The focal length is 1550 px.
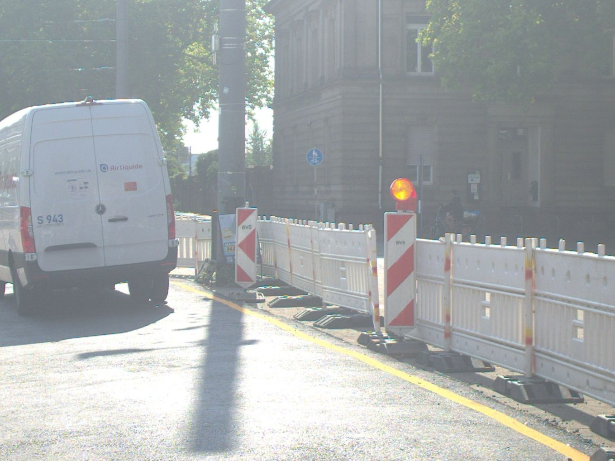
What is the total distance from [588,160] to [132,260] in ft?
127

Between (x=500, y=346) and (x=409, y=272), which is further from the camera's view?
(x=409, y=272)

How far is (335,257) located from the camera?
19224mm

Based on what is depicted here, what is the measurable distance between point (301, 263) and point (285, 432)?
13.8 m

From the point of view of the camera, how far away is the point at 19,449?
9099 millimetres

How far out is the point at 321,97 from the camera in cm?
6059

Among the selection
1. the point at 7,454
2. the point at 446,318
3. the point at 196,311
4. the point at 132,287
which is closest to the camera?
the point at 7,454

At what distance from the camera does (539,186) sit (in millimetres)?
56824

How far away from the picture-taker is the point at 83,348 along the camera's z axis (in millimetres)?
15129

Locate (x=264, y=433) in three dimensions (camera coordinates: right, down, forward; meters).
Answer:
(-0.26, 1.19, 9.15)

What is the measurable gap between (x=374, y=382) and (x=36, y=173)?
8.31m

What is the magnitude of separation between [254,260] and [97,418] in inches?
452

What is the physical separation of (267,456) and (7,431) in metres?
2.40

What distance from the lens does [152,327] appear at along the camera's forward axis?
660 inches

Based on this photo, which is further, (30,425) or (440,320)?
(440,320)

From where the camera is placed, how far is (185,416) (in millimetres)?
9858

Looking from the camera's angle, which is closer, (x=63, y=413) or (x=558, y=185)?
(x=63, y=413)

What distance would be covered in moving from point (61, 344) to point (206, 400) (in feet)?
17.8

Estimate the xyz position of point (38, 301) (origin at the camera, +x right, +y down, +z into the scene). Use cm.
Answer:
(-333, 88, 1919)

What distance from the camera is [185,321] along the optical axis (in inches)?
685

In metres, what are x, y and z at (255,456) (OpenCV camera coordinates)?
(-0.28, 1.21, 8.37)

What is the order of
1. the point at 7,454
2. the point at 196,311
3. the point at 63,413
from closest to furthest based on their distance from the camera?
the point at 7,454 < the point at 63,413 < the point at 196,311

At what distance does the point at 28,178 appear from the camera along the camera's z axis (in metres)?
19.2
